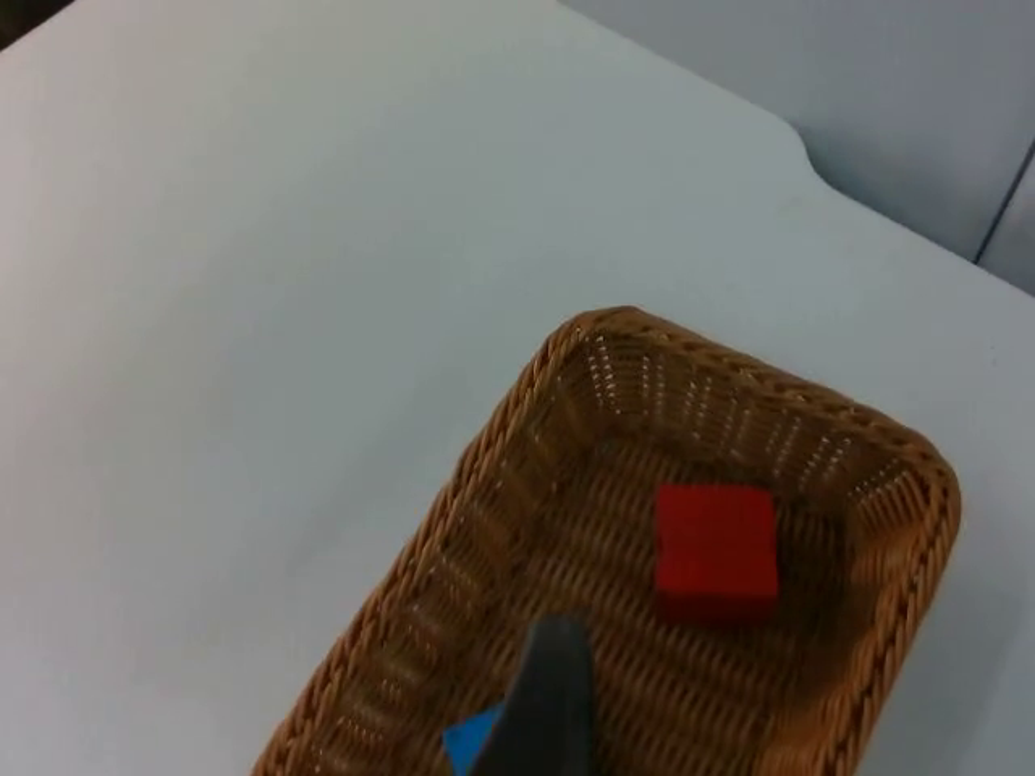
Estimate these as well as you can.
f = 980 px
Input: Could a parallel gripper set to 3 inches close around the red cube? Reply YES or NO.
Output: YES.
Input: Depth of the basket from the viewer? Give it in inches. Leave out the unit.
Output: 17.3
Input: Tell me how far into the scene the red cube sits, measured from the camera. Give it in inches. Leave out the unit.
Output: 16.1
